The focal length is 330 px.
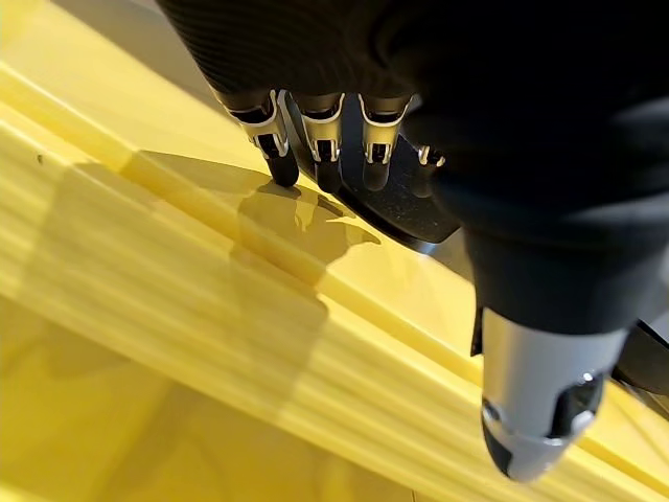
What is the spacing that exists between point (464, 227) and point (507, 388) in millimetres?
35

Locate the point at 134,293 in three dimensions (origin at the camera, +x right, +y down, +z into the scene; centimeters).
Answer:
(-6.6, 0.8, 10.5)

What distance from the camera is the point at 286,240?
0.376 feet

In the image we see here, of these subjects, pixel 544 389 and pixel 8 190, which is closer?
pixel 544 389

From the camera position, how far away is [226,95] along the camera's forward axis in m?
0.096

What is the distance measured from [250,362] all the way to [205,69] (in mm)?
89

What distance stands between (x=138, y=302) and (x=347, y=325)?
0.069 meters

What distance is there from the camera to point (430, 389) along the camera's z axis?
115 mm

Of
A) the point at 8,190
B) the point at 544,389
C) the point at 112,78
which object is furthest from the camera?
the point at 112,78

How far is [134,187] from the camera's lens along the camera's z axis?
0.094 m

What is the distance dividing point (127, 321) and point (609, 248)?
0.129 meters

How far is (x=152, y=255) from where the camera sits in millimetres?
99

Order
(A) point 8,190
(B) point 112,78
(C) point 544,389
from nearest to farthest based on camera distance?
(C) point 544,389, (A) point 8,190, (B) point 112,78

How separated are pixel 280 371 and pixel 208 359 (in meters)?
0.025

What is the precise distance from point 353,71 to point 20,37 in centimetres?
13.9

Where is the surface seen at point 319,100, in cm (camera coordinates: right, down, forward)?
(-0.9, -6.5, 12.7)

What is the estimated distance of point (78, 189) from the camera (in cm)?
9.1

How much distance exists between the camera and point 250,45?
0.068 m

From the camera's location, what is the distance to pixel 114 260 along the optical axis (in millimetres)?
101

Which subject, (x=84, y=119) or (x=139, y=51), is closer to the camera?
(x=84, y=119)

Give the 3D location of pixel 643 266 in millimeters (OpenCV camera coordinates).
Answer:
(45, -1, 49)

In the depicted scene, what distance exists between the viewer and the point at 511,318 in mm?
62

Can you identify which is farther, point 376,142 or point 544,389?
point 376,142
